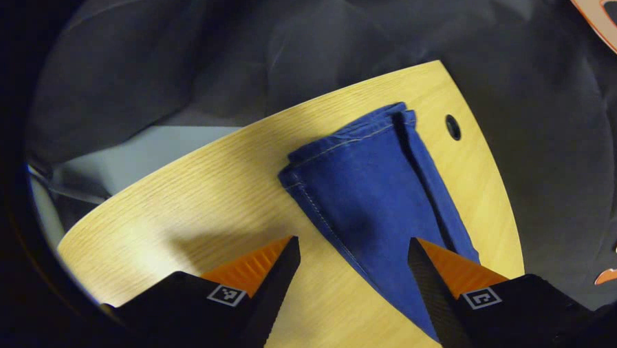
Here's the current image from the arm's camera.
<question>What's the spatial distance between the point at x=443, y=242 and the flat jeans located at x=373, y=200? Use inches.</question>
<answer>Approx. 6 in.</answer>
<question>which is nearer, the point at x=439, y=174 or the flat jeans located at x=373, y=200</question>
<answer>The flat jeans located at x=373, y=200.</answer>
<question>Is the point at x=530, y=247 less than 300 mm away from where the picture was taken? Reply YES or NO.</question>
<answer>NO.</answer>
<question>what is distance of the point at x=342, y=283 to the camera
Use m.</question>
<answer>Approx. 0.20 m.</answer>
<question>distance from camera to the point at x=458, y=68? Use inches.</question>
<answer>Approx. 15 in.</answer>
